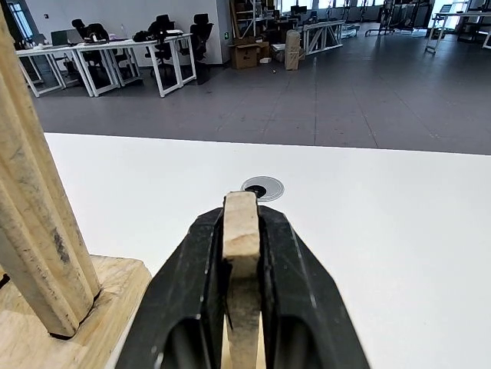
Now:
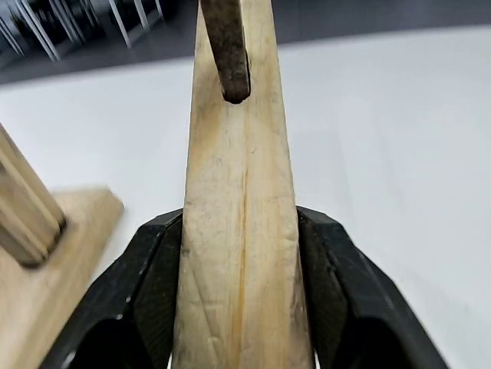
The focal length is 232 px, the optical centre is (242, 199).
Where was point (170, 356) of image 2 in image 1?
on the gripper
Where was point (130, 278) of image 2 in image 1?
on the gripper
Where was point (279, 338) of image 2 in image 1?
out of view
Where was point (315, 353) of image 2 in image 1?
on the gripper
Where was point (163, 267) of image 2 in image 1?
on the gripper
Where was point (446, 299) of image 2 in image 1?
out of view
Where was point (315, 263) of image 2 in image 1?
on the gripper
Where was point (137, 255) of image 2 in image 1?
on the gripper
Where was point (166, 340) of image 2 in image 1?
on the gripper
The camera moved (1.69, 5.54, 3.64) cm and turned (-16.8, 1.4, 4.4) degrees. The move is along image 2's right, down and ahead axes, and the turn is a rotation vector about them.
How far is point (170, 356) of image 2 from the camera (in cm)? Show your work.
Match in image 1: it moves with the camera, so can't triangulate
Estimated depth ≈ 6.9 cm
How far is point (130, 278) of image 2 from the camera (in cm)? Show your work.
Match in image 1: it moves with the camera, so can't triangulate
Estimated depth ≈ 5.7 cm
